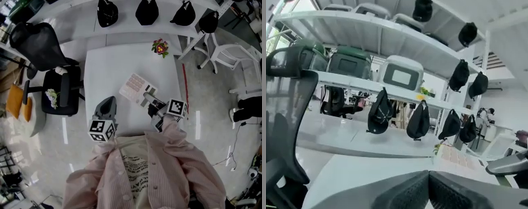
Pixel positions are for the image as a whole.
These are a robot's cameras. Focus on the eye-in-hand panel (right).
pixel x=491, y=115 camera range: 307 centimetres
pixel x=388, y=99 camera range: 64 centimetres
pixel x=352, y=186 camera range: 27 centimetres
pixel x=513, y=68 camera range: 164 centimetres
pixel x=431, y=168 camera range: 43 centimetres
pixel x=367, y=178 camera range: 33 centimetres
